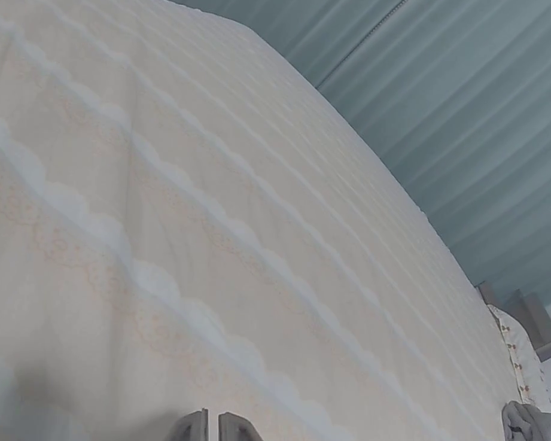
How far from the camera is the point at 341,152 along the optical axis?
0.641 meters

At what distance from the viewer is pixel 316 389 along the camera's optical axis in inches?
6.56

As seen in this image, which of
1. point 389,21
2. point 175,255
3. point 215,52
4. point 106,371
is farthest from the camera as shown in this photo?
point 389,21

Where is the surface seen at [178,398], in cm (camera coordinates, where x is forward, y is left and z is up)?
(10.6, 3.6, -7.0)

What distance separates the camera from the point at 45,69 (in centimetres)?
16.5

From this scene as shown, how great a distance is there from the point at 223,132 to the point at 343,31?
123.2cm

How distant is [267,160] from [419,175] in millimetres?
1293

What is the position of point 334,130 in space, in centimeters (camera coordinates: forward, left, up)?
(75.8, -14.5, 21.6)

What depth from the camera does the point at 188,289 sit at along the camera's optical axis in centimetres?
14.3

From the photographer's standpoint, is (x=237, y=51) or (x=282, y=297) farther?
(x=237, y=51)

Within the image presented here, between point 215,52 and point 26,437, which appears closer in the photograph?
point 26,437

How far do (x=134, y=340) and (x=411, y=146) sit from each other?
1474 millimetres

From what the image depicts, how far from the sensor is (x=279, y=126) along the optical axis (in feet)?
1.392

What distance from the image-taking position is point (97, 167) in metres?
0.148

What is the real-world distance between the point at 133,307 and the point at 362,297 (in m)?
0.220

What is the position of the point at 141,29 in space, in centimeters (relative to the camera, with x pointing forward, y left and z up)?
(32.7, 15.0, 23.6)

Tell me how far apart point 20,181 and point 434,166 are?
1.536 m

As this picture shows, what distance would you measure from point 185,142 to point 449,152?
1419 millimetres

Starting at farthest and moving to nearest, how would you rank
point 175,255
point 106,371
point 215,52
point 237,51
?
point 237,51 → point 215,52 → point 175,255 → point 106,371

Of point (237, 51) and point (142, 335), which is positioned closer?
point (142, 335)

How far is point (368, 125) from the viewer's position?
1.367 metres

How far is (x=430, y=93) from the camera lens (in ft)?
4.118

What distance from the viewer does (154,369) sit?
10.6 centimetres
